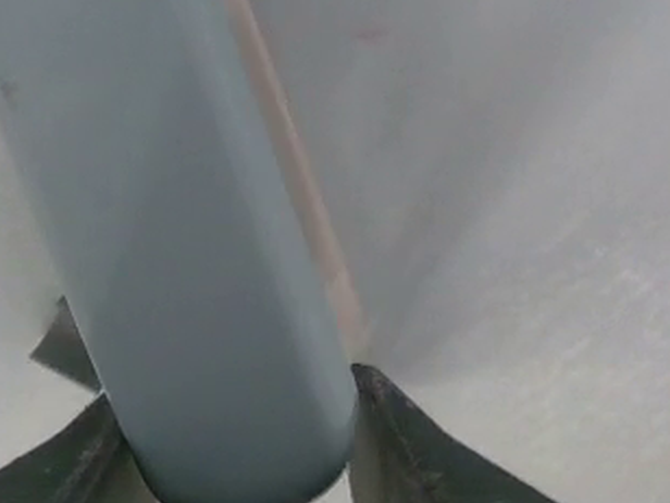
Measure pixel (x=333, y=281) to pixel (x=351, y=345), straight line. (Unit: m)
0.012 metres
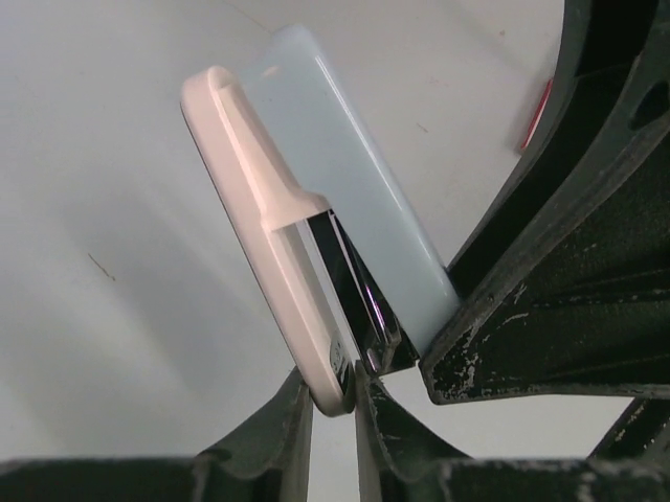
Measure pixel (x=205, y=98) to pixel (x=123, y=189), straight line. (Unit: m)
0.194 metres
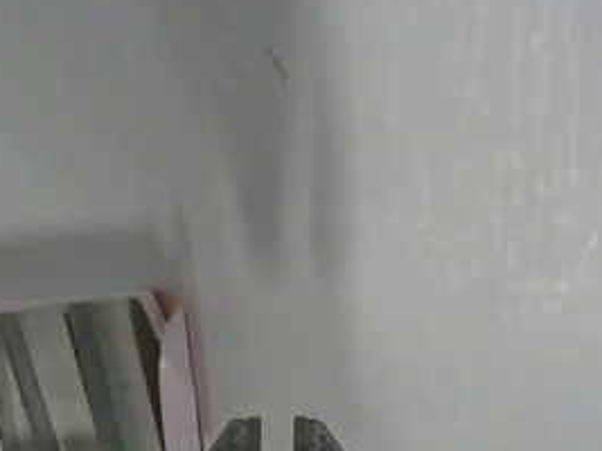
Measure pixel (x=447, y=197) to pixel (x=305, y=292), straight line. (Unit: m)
0.030 metres
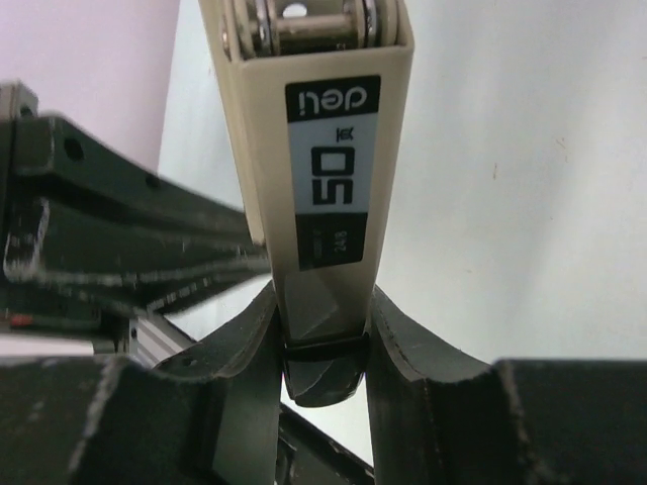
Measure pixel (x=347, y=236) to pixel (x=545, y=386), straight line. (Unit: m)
0.064 metres
